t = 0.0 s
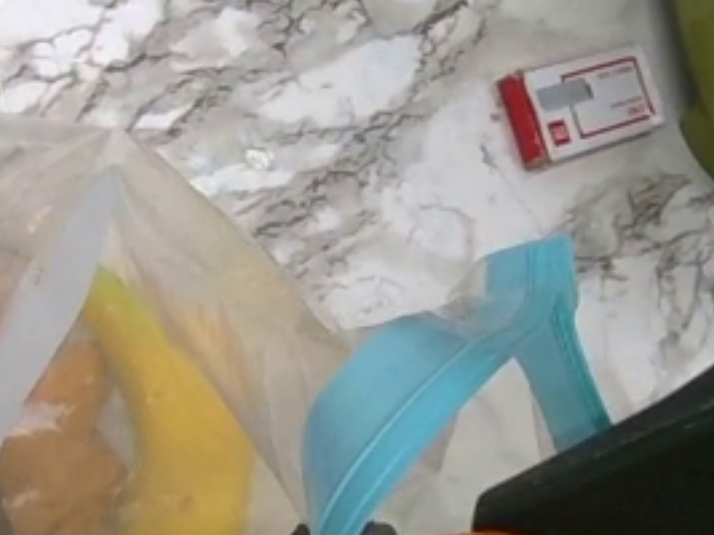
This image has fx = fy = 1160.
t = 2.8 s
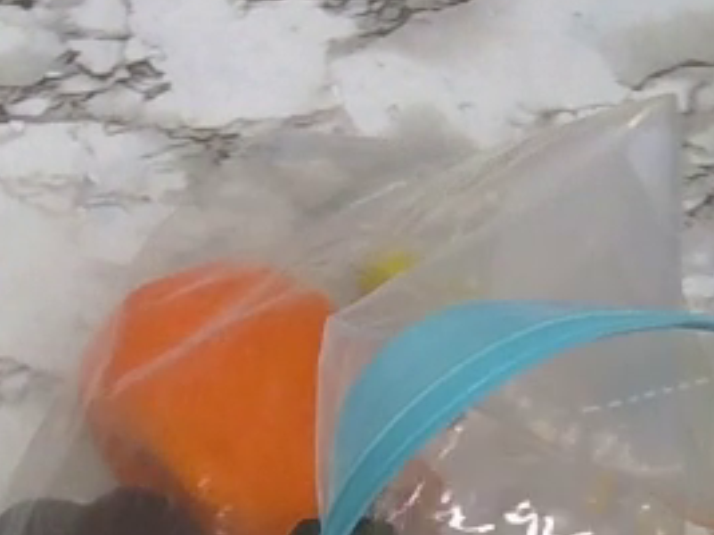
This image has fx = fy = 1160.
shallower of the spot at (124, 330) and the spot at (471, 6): The spot at (124, 330)
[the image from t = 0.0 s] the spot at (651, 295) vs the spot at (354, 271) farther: The spot at (651, 295)
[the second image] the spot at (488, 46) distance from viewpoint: 14.0 inches
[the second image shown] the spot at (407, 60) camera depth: 13.7 inches
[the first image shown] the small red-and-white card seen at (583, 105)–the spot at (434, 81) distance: 2.5 inches
